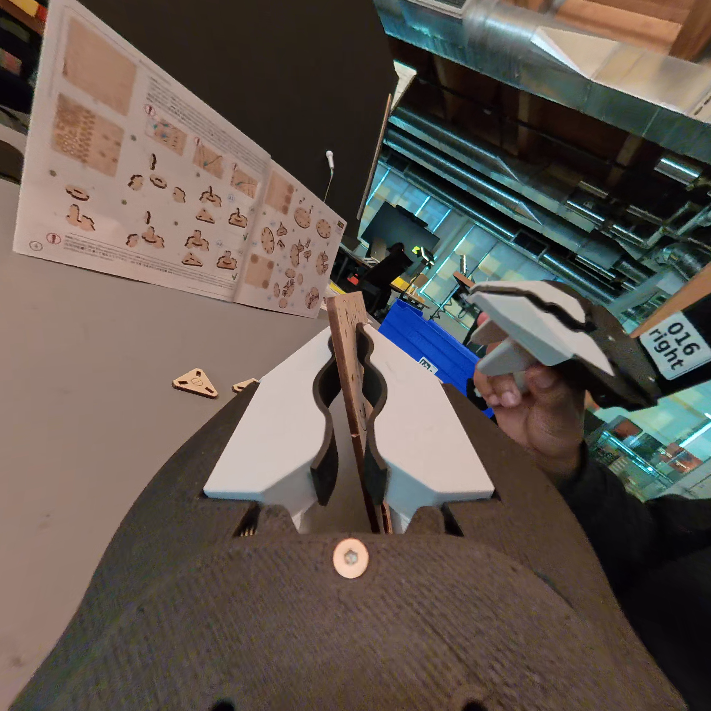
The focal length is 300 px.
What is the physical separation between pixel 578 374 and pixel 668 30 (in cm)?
387.1

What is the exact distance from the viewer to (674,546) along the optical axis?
273 mm

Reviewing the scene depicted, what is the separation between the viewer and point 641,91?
6.297 ft

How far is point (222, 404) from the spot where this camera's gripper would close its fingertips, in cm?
12.5

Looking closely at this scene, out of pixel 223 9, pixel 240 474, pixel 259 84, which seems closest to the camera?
pixel 240 474

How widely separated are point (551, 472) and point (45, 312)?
0.394m

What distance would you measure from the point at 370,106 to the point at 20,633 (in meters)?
0.635

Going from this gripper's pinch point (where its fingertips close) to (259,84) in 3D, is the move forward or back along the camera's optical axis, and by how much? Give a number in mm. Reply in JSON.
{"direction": "forward", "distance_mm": 162}

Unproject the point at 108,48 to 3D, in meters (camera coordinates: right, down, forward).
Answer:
(-0.175, -0.218, 0.211)

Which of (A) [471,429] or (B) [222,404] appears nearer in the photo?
(A) [471,429]

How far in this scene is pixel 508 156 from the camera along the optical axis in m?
4.327

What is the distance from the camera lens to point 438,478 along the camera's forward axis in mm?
67

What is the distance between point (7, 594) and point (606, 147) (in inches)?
195.39

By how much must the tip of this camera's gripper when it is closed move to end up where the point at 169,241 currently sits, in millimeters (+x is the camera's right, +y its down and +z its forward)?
(-177, -94, 131)

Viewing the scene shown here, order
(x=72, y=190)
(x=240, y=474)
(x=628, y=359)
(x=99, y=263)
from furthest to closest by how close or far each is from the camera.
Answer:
(x=99, y=263) → (x=72, y=190) → (x=628, y=359) → (x=240, y=474)

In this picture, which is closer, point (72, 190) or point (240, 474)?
point (240, 474)

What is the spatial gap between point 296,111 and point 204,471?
0.440 meters

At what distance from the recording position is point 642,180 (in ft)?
10.553

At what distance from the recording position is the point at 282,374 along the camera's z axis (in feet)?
0.324

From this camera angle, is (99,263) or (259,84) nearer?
(99,263)

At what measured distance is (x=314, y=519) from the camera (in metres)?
0.185

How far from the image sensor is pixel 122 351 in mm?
196

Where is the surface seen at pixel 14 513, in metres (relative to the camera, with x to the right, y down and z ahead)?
(-0.120, 0.056, 0.105)

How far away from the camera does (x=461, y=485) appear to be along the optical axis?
66mm

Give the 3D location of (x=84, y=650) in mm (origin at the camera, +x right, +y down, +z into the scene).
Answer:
(-39, 43, 43)

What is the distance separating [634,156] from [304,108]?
4342mm

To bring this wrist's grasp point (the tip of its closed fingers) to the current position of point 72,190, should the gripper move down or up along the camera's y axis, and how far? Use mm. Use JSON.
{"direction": "up", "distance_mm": 108}
